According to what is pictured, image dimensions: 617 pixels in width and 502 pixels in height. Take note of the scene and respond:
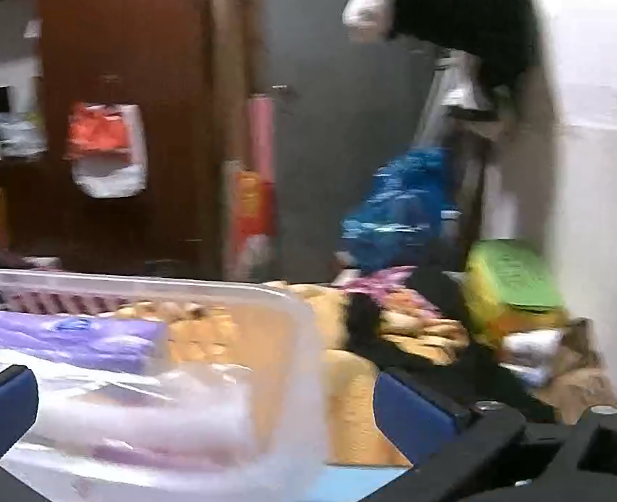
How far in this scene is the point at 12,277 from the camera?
1.089 feet

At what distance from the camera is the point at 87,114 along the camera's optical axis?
2.245 m

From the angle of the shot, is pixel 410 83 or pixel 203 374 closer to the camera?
pixel 203 374

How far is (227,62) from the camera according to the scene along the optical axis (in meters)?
2.549

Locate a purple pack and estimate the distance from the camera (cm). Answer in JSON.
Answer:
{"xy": [72, 340], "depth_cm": 28.7}

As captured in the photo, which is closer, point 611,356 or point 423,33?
point 611,356

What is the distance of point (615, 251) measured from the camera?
0.861 m

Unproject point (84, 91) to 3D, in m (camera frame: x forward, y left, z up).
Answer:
(2.261, 1.032, 0.760)

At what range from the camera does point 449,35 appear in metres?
1.145

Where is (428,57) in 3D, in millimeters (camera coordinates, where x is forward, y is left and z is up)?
(2576, -648, 980)

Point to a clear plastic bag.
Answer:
(157, 411)

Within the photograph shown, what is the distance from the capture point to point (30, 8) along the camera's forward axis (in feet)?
8.402

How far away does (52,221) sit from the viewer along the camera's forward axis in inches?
95.10

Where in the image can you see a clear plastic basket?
(299,333)

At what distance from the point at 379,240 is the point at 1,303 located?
124.4 centimetres

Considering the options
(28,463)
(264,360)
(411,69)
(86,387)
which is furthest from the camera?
(411,69)

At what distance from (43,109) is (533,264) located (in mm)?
2241

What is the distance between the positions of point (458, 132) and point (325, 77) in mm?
1075

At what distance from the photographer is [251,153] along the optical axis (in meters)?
2.692

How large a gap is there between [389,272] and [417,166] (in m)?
0.511
